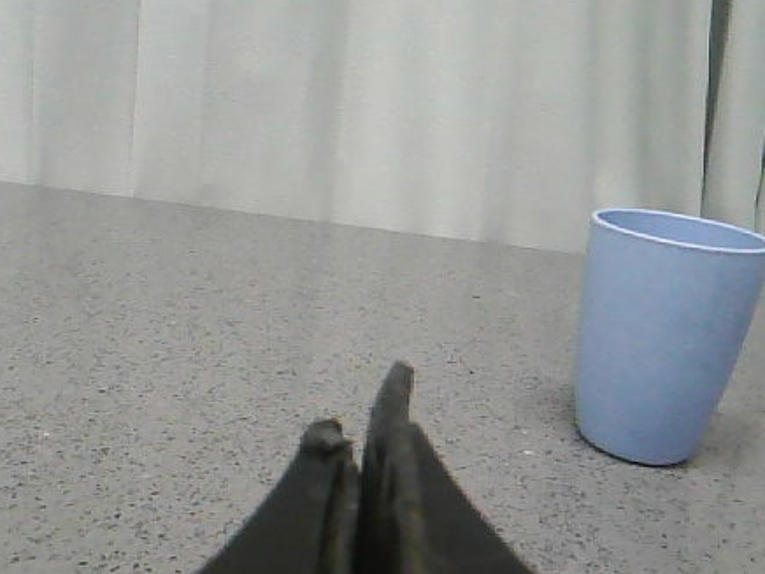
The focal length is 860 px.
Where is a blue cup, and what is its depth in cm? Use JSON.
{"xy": [674, 281], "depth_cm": 35.6}
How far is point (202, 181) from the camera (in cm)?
78.4
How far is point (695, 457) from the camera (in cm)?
40.9
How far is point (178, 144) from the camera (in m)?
0.773
